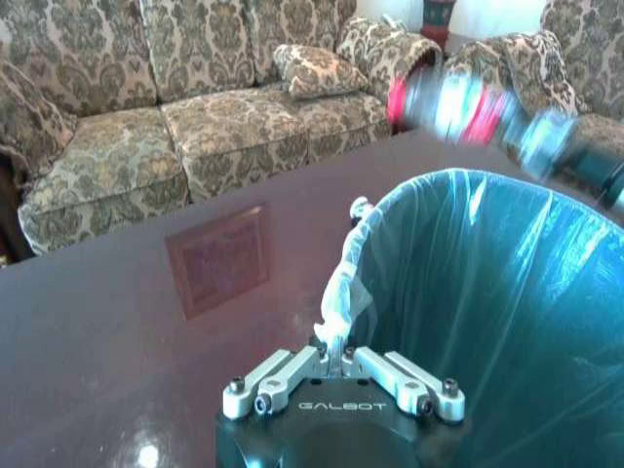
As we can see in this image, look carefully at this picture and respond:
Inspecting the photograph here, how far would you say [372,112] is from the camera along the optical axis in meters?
1.649

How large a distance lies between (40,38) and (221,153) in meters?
0.872

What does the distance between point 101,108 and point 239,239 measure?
1135 mm

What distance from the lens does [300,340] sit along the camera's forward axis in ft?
2.039

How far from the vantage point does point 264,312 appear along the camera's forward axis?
2.202 feet

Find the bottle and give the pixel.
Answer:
[459, 110]

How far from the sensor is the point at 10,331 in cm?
63.1

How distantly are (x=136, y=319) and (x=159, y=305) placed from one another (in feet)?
0.156

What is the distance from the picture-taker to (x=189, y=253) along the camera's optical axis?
806 millimetres

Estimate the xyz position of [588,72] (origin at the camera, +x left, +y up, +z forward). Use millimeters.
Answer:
(-1554, 699, 1793)

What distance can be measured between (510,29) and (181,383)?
3.395m

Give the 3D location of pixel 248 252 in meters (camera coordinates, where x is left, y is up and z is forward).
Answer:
(0.171, -0.029, 0.807)

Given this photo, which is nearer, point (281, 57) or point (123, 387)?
point (123, 387)

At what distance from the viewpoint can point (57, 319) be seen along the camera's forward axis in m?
0.653

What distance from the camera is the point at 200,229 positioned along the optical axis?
87.1cm

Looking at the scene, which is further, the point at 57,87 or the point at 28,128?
the point at 57,87

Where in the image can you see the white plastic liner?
(341, 288)

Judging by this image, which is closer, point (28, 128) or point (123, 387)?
point (123, 387)

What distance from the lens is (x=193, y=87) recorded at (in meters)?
1.672
